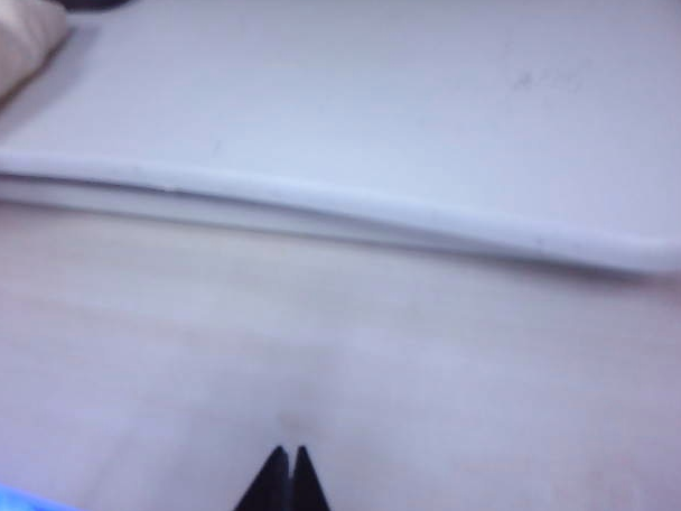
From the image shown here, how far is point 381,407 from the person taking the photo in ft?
0.76

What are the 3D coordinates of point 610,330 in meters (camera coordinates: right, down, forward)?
(0.130, 0.036, 0.245)

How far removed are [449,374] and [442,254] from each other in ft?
0.25

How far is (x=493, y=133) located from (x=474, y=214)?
65 mm

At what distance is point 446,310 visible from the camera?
26.5cm

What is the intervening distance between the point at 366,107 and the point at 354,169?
6.1cm

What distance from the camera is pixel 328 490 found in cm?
20.8

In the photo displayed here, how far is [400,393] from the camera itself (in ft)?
0.77

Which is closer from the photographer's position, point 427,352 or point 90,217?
point 427,352

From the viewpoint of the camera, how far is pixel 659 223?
21.6cm

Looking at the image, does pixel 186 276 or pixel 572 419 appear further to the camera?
pixel 186 276

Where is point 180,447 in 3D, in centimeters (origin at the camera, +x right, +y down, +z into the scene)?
(-7.1, 8.6, 22.8)

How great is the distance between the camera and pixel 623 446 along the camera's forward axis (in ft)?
0.68

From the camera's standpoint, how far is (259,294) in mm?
287

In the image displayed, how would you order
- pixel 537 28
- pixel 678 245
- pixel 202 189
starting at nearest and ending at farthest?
1. pixel 678 245
2. pixel 202 189
3. pixel 537 28

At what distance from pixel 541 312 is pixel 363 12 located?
276 mm

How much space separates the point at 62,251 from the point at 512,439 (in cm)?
28.8

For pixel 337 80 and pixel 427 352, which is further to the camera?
pixel 337 80

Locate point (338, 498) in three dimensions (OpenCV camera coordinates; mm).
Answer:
(-1, 97, 205)

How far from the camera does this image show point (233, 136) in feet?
0.98

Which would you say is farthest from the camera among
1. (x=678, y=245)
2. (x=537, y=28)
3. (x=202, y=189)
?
(x=537, y=28)

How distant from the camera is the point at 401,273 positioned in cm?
28.6

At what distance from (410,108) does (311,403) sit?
176 millimetres
